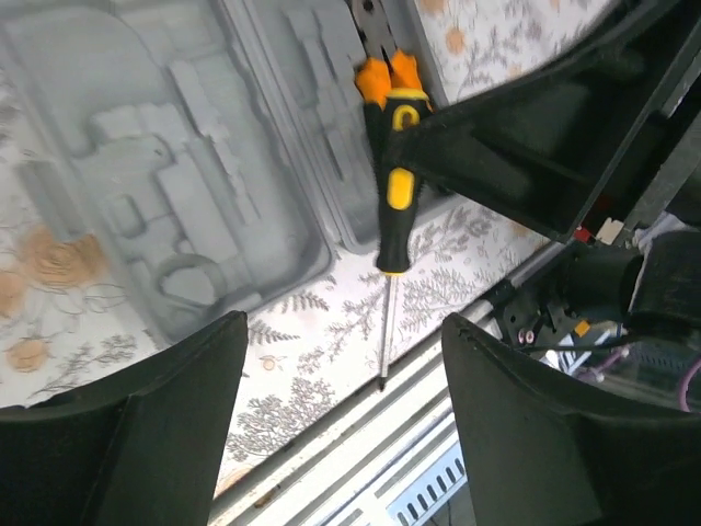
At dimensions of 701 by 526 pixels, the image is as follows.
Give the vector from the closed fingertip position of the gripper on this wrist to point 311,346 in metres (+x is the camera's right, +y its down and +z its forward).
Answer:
(-0.026, 0.037, 0.155)

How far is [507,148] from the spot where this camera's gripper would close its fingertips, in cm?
9.1

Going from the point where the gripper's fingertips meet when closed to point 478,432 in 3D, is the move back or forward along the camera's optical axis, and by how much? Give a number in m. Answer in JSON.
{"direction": "back", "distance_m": 0.040}

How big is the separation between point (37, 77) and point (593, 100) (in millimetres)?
266

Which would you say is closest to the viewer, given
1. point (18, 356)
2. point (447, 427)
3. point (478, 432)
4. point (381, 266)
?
point (478, 432)

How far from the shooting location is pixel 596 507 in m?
0.062

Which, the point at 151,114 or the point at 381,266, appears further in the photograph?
the point at 151,114

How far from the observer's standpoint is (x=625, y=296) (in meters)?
0.345

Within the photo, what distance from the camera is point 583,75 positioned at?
14.9 cm

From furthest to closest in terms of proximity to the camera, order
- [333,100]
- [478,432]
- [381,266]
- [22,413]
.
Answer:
[333,100], [381,266], [478,432], [22,413]

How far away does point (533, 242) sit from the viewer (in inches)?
15.58

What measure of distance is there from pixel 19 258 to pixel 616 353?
517 mm

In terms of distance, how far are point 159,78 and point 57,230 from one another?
0.104 meters

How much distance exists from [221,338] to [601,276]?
34.9cm

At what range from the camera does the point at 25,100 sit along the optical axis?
22.3 cm

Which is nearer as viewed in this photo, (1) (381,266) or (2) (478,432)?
(2) (478,432)

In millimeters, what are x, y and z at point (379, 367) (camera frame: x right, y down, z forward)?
(20, 77, 330)

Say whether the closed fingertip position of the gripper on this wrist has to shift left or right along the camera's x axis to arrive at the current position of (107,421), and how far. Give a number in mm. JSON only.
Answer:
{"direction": "left", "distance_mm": 34}

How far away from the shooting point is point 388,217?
0.195 m

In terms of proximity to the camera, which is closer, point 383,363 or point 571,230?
point 571,230

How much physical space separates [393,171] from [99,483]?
0.492 feet

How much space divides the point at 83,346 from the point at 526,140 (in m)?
0.254

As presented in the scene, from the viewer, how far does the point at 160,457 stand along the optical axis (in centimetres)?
8.3

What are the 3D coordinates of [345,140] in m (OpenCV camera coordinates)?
(-0.005, -0.088, 0.293)

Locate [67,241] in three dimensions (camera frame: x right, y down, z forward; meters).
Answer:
(-0.153, -0.014, 0.225)

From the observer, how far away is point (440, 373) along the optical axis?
0.356 metres

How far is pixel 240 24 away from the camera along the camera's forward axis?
25.2 cm
